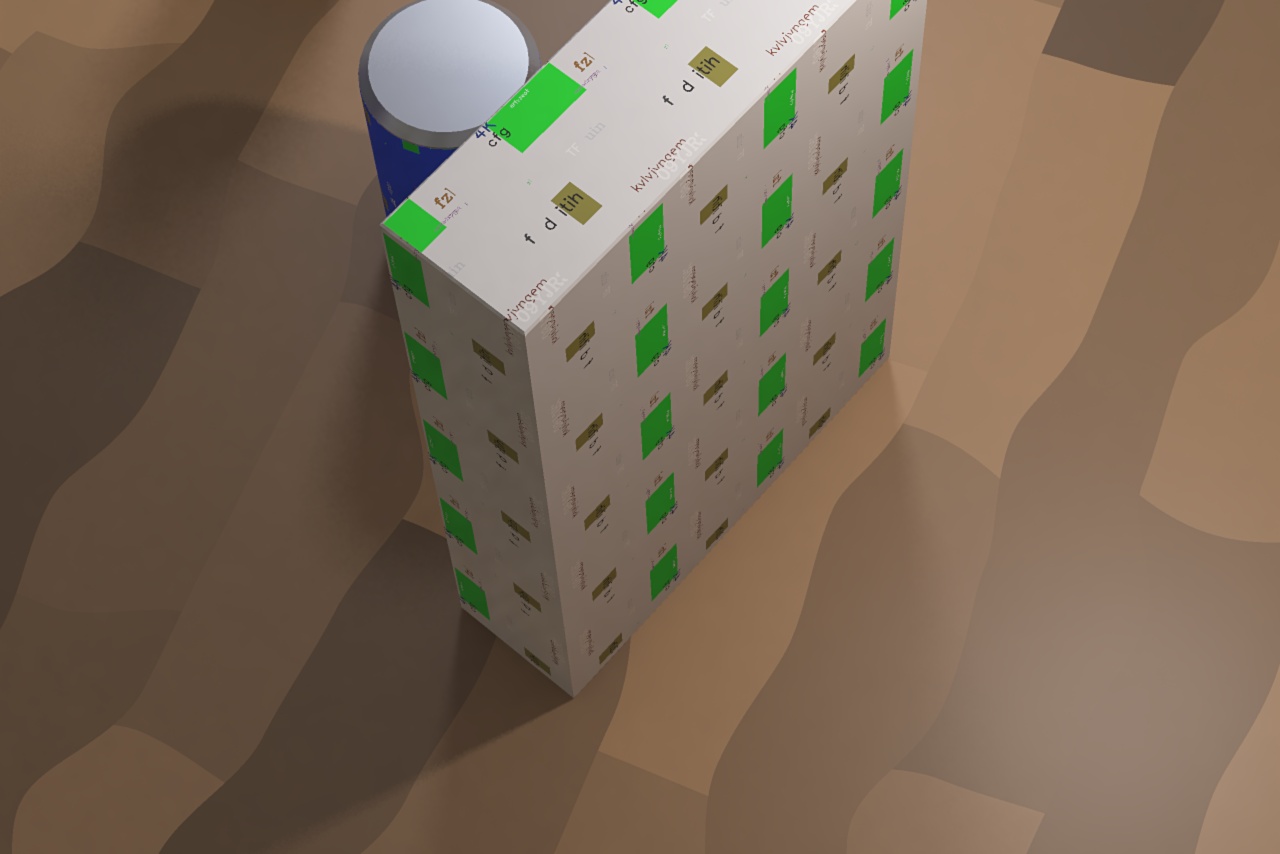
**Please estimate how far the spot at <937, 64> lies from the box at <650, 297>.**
Best guess: 35 centimetres.

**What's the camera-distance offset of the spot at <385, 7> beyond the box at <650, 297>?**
The spot at <385, 7> sits 33 centimetres further back.

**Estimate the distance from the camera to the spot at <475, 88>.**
105 centimetres from the camera.

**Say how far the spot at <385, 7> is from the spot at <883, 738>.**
Looks like 38 centimetres.

